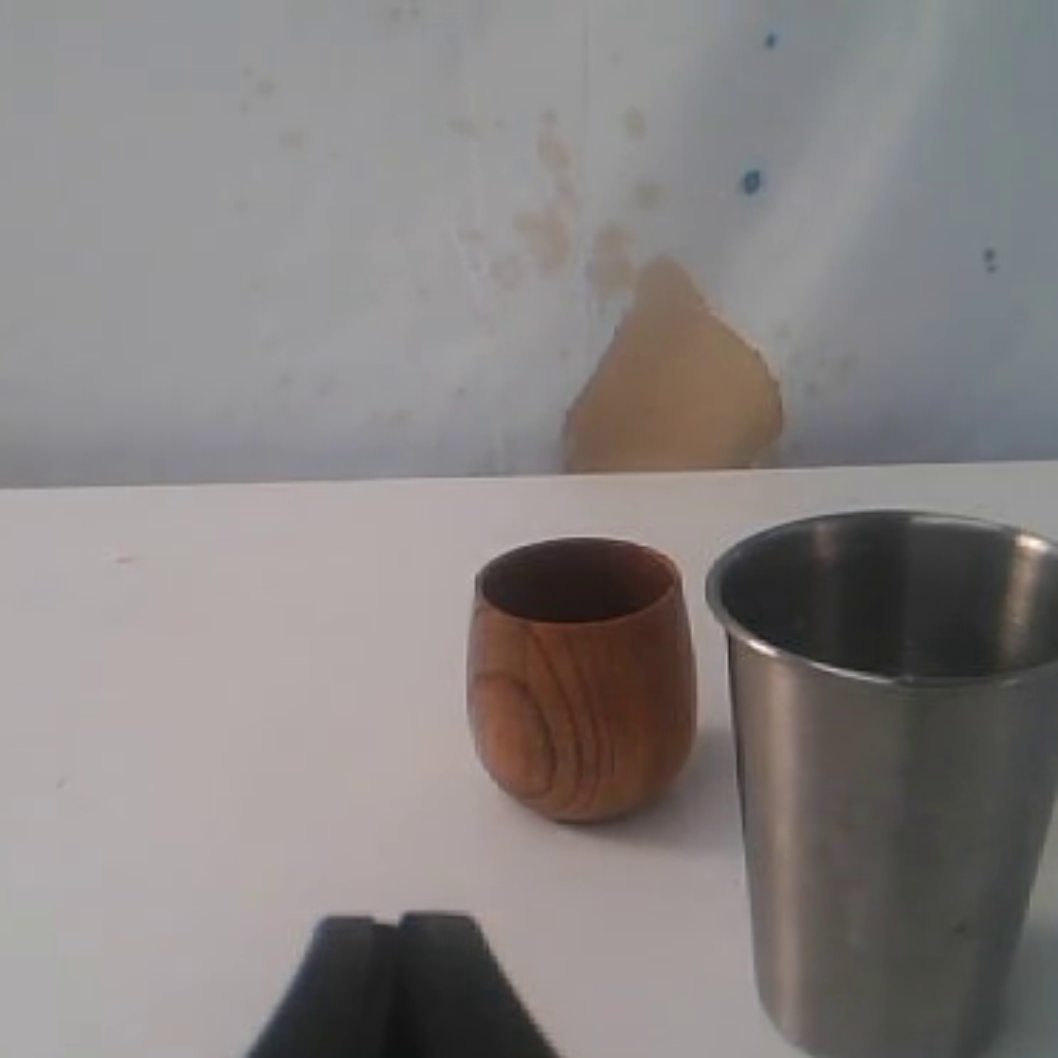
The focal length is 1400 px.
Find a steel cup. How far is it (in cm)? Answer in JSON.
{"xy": [905, 786], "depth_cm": 29.0}
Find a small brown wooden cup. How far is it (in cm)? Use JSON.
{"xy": [581, 678], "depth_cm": 40.2}
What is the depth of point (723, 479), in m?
0.709
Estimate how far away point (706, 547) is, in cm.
63.3
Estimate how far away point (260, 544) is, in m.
0.672
